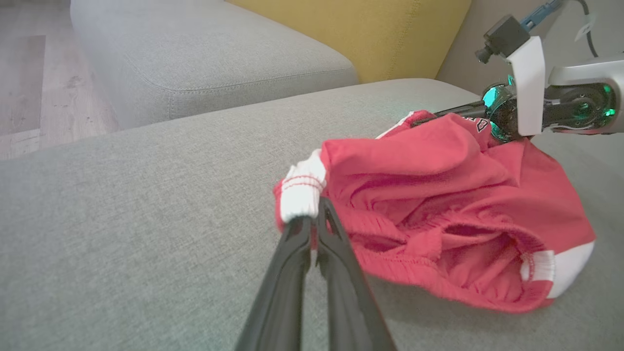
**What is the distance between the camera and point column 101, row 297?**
About 118mm

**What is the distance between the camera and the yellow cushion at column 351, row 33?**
About 711mm

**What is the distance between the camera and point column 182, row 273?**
About 133mm

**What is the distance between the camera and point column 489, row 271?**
About 155mm

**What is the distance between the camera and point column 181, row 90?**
About 403mm

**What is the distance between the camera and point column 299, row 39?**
About 670mm

